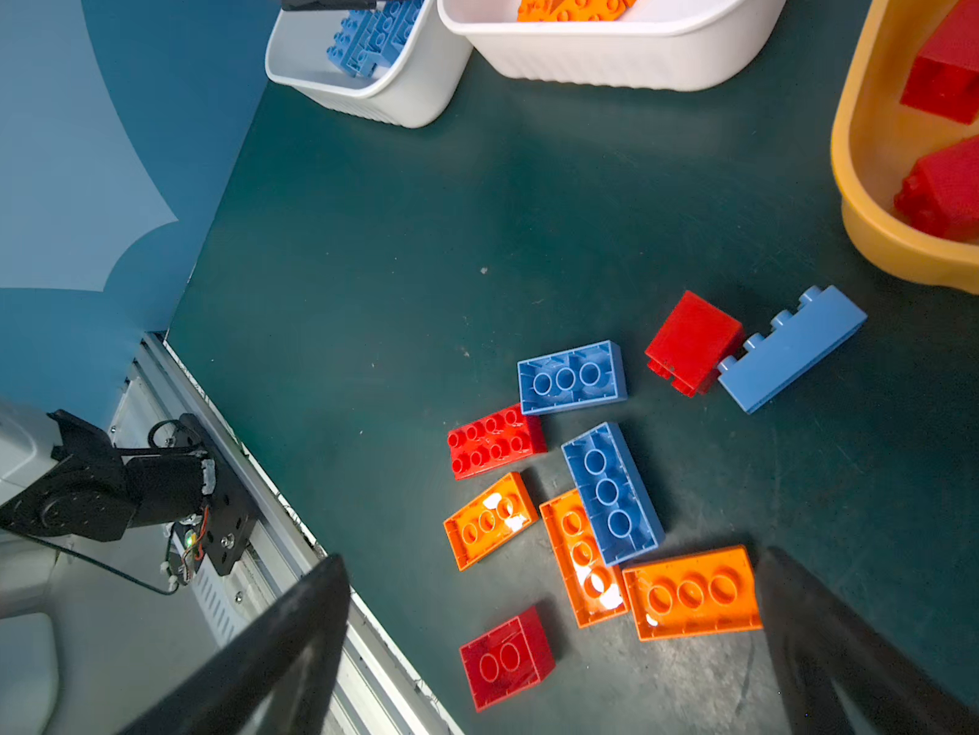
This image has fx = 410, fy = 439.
Tell me which way the blue brick near (792, 346) should move sideways to be centred in the frame.
A: right B: left
B
In the camera view, which horizontal direction from the red brick near (690, 344) is the gripper in?
A: left B: right
A
